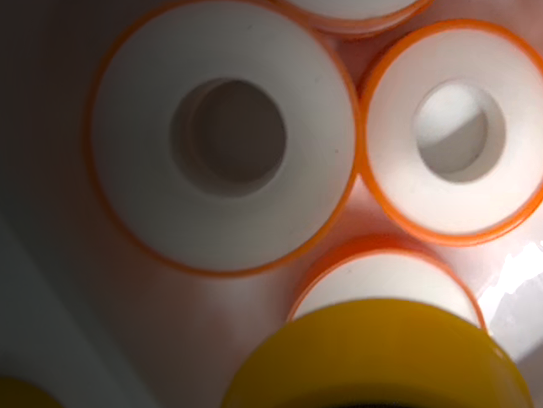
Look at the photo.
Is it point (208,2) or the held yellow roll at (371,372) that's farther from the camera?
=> point (208,2)
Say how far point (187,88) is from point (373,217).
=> 3.2 inches
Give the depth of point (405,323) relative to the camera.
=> 3.2 inches
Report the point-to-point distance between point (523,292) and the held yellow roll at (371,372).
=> 6.1 inches
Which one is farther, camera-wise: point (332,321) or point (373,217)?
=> point (373,217)
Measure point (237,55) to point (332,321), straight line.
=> 3.4 inches
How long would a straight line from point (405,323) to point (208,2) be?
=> 3.9 inches
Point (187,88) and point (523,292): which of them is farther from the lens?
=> point (523,292)
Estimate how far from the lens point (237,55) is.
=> 6.0 inches
